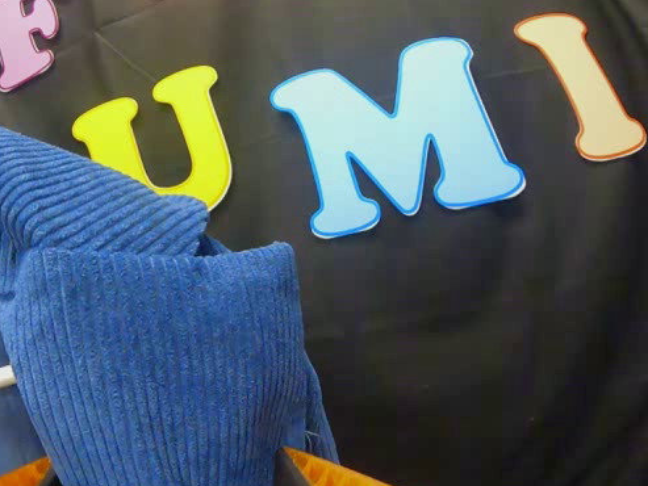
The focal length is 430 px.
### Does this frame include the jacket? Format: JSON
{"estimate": true}

